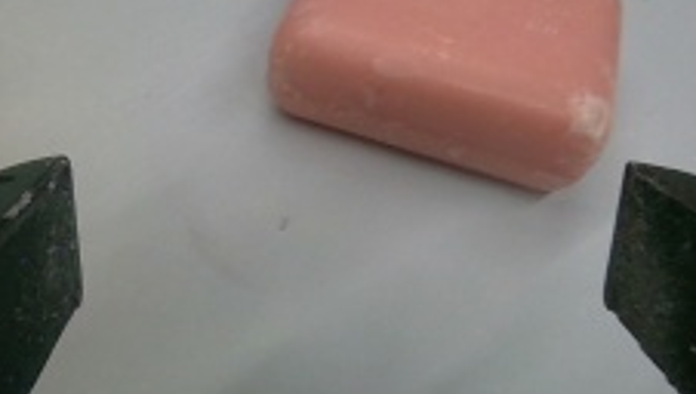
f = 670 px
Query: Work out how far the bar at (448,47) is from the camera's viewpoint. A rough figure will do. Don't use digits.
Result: Six inches
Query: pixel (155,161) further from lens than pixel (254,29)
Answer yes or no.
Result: No
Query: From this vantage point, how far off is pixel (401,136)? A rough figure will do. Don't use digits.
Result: Six inches
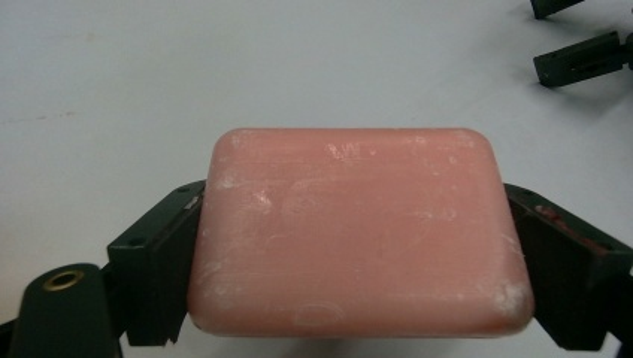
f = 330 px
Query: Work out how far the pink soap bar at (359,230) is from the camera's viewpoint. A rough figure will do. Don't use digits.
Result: Three inches
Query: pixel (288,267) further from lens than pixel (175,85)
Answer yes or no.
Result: No
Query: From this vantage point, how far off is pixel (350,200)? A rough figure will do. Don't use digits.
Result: Three inches
